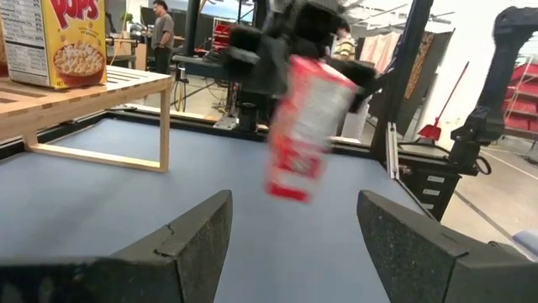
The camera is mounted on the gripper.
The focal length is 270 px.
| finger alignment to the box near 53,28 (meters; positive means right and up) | [-0.19, 0.08] |
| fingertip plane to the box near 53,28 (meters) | 0.15 |
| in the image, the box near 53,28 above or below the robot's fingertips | above |
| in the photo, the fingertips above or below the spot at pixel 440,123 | below |
